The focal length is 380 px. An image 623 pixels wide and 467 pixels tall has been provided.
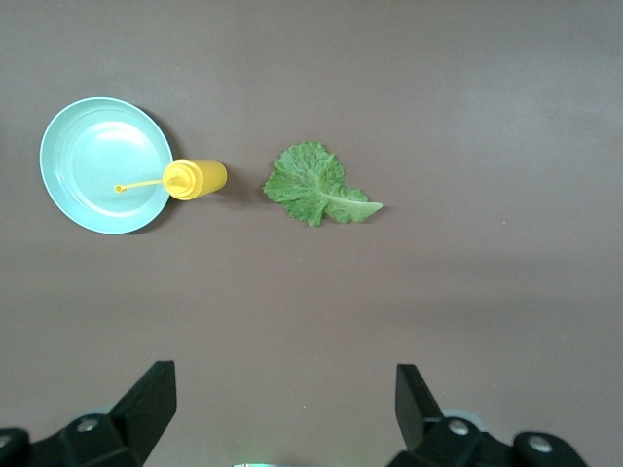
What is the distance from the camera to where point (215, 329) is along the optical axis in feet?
2.054

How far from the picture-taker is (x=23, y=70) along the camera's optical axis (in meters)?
0.553

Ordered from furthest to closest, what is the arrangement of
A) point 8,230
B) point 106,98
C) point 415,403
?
point 8,230 > point 106,98 > point 415,403

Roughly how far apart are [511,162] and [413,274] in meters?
0.227

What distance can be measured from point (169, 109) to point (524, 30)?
528mm

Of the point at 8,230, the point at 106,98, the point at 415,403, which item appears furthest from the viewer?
the point at 8,230

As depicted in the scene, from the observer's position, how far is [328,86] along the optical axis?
552 millimetres

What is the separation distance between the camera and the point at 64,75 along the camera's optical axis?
21.79 inches

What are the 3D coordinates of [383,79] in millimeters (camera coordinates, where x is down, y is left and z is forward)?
(-228, -101, 549)

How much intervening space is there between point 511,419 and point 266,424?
1.407 ft

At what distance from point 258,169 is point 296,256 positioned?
0.147 m

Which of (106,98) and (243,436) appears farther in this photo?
(243,436)

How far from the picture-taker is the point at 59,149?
1.838 feet

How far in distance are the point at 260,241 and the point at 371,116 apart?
0.840 feet

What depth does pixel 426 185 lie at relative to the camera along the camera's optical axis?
1.894 ft

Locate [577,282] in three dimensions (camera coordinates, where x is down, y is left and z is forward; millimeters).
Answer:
(77, -426, 603)

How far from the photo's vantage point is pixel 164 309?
2.037ft

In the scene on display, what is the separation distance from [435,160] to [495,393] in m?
0.413

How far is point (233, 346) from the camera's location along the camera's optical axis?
632 mm

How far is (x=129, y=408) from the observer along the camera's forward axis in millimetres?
115

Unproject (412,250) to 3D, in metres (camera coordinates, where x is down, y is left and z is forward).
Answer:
(0.024, -0.156, 0.597)

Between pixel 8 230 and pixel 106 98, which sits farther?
pixel 8 230

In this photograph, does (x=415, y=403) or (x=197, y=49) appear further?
(x=197, y=49)
